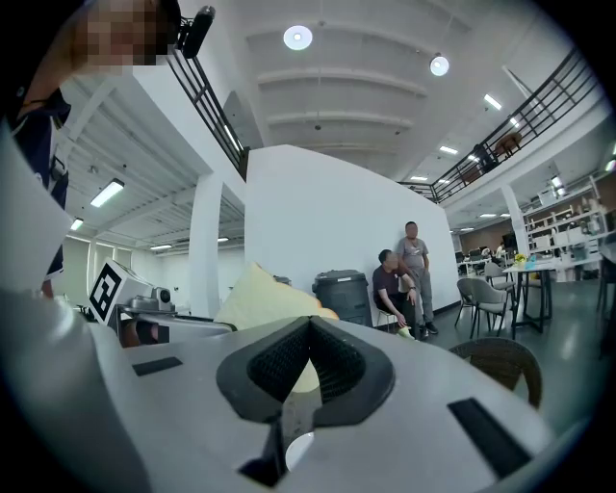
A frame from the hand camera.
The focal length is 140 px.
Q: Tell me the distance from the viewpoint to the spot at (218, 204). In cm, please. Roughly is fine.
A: 156 cm
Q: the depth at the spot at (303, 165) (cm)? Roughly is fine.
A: 249 cm
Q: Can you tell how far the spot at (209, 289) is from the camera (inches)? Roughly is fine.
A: 50 in
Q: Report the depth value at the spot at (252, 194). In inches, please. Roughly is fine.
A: 94 in
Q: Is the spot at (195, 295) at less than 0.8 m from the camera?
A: no
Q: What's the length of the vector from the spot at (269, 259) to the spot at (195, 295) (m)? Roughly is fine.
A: 1.13 m
